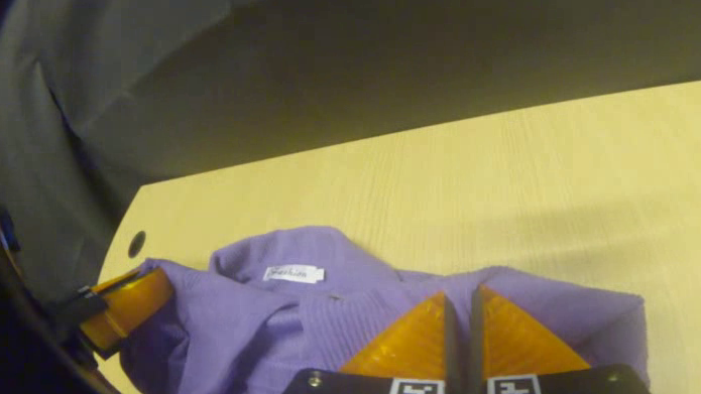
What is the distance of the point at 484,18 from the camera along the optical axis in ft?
0.720

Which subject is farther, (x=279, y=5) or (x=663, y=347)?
(x=279, y=5)

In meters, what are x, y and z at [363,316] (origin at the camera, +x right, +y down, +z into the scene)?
(0.003, 0.071, 0.161)

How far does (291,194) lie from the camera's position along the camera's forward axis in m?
0.342

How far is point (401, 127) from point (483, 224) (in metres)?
0.166

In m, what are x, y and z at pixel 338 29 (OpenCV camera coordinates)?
(-0.022, -0.172, 0.267)

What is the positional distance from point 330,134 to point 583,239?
302 mm

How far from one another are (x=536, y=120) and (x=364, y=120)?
18.6 cm

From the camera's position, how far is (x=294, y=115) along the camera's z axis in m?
0.375

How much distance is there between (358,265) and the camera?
0.713ft

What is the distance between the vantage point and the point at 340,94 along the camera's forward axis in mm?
332

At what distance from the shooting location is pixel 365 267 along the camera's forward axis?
0.214m

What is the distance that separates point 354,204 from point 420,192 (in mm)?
62

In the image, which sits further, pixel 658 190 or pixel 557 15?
pixel 557 15

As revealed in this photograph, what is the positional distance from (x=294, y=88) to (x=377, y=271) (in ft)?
0.799

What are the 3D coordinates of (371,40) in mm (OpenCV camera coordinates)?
(11, -162, 270)

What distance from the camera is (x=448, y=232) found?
0.225 metres

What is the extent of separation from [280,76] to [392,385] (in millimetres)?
337

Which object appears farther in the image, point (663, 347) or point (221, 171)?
point (221, 171)

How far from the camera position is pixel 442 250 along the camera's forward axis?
0.716 feet

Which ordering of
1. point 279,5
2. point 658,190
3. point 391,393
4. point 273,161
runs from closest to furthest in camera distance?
point 391,393, point 658,190, point 279,5, point 273,161

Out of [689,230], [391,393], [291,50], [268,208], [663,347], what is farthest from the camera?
[268,208]

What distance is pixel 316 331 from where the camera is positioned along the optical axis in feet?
0.545
